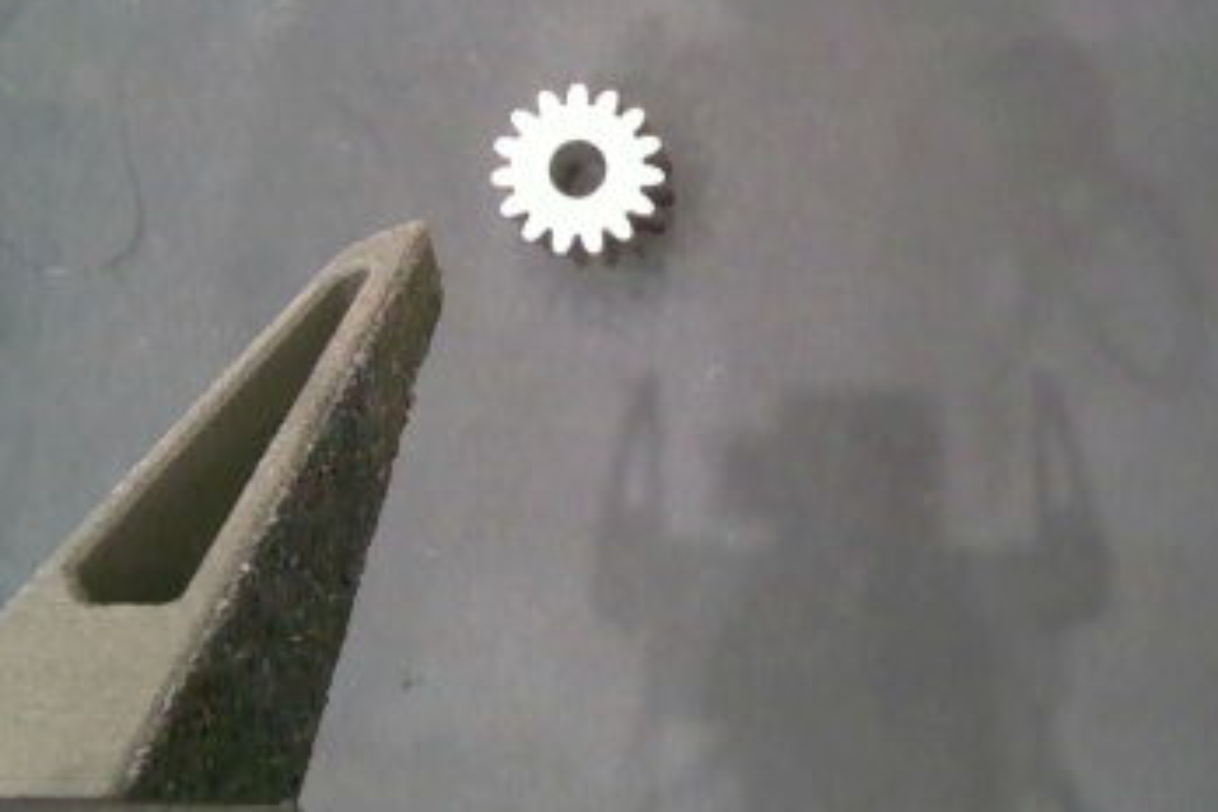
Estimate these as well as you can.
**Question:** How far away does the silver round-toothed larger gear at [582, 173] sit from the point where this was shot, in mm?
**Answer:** 294

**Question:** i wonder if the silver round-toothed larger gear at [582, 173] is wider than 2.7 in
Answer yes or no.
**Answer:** No.

